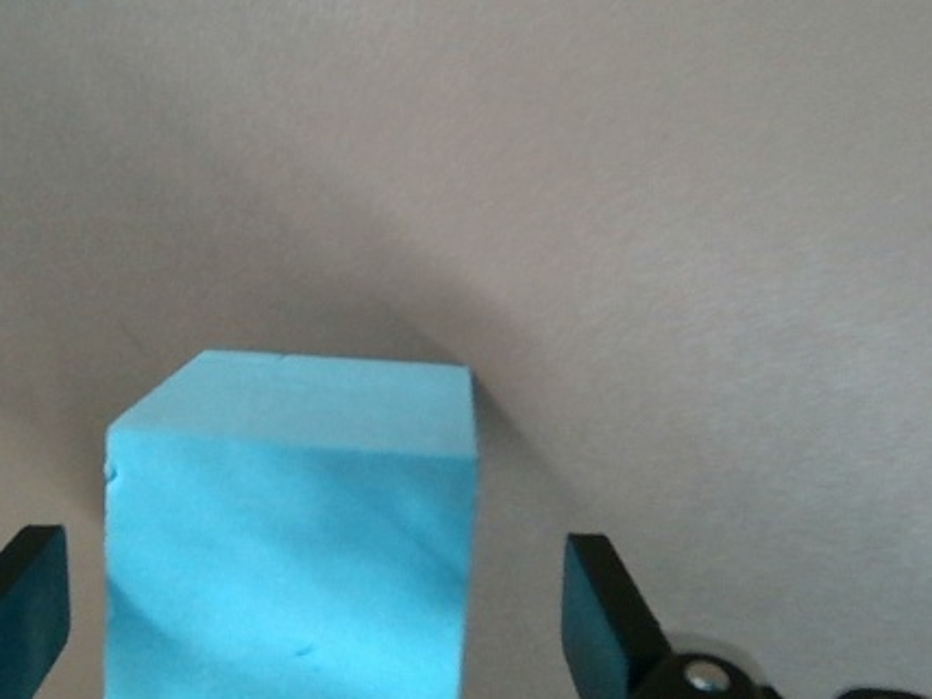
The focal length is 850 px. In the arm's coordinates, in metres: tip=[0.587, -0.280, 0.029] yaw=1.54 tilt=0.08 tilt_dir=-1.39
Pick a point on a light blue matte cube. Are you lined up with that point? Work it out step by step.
Light blue matte cube: pixel (286, 549)
Spot straight below the gripper: (317, 574)
Gap right in the image: about -0.001 m
Gap up in the image: about 0.017 m
Image right, in the arm's axes = (cos(yaw), sin(yaw)) = (cos(1.54), sin(1.54)) = (0.031, 1.000)
Image up, in the arm's axes = (-sin(yaw), cos(yaw)) = (-1.000, 0.031)
Move = gap right * image right + gap up * image up = -0.001 * (0.031, 1.000) + 0.017 * (-1.000, 0.031) = (-0.017, 0.000) m
Target = tip + move = (0.587, -0.280) + (-0.017, 0.000) = (0.570, -0.280) m
Length of the move = sqrt((-0.017)^2 + 0.000^2) = 0.017 m
Lined up (within 0.02 m)? 0.017 < 0.02, so yes
